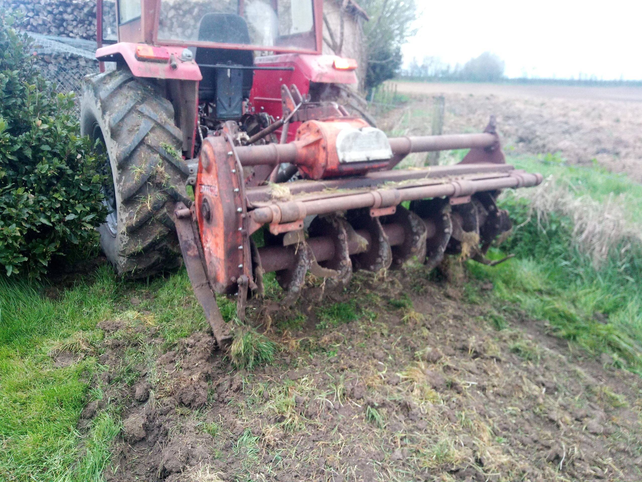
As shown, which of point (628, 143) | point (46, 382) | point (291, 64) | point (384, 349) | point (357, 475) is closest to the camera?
point (357, 475)

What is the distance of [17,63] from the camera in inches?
135

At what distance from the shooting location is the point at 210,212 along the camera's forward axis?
268 centimetres

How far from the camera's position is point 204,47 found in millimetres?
3635

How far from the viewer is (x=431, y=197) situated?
319cm

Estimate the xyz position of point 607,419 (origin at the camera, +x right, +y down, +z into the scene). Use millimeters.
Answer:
(1607, 1002, 2744)

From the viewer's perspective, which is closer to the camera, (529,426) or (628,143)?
(529,426)

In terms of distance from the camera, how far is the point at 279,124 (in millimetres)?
3602

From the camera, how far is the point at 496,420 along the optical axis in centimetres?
261

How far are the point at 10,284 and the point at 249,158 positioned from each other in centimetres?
188

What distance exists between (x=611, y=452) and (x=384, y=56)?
13.5 metres

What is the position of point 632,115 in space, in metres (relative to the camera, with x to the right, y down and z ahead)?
(5.53, -2.24, 8.69)

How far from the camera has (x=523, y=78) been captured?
1554 centimetres

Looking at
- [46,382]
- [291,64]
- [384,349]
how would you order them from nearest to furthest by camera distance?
[46,382]
[384,349]
[291,64]

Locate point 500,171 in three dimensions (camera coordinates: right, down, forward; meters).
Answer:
(1.40, -0.54, 3.79)

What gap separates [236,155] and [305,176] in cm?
69

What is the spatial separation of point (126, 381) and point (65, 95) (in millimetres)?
2188

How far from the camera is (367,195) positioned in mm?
2838

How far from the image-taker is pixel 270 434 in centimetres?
232

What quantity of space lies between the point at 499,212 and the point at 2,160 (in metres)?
3.52

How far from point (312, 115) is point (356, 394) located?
6.83 feet

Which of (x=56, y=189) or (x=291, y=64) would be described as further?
(x=291, y=64)

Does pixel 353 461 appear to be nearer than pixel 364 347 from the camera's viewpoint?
Yes
